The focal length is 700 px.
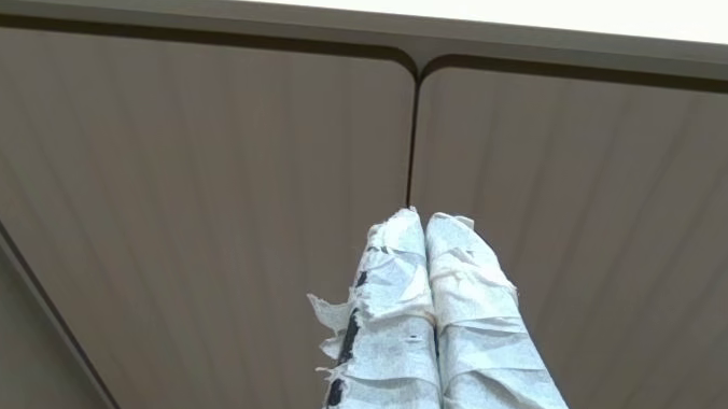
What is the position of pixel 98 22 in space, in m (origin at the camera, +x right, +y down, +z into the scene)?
(-0.196, -0.133, 0.536)

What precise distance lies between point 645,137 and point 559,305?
23.6 centimetres

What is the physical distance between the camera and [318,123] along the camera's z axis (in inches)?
22.54

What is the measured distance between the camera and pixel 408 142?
0.574 meters

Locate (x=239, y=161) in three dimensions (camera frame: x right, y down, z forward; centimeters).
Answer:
(-10.8, -3.6, 61.8)

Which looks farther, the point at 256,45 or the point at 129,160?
the point at 129,160

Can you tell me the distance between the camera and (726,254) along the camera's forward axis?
2.041ft

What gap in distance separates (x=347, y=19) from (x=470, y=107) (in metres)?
0.113

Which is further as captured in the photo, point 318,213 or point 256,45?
point 318,213

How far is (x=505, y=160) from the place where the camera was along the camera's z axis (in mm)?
574

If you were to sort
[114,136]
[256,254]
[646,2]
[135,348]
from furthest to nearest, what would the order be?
[135,348] → [256,254] → [114,136] → [646,2]

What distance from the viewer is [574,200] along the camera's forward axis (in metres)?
0.598

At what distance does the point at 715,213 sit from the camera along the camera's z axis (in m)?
0.585

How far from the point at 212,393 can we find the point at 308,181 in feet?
1.630

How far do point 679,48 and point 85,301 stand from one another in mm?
682

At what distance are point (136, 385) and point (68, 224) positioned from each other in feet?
1.235

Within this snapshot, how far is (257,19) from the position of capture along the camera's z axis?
1.650 feet

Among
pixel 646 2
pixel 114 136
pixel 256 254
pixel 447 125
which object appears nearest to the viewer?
pixel 646 2

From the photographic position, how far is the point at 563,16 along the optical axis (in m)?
0.489

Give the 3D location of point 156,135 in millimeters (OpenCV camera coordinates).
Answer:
(-175, -57, 605)

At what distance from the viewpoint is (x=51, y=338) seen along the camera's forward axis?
931 mm

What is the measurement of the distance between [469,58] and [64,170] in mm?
382

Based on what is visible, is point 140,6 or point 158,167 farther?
point 158,167
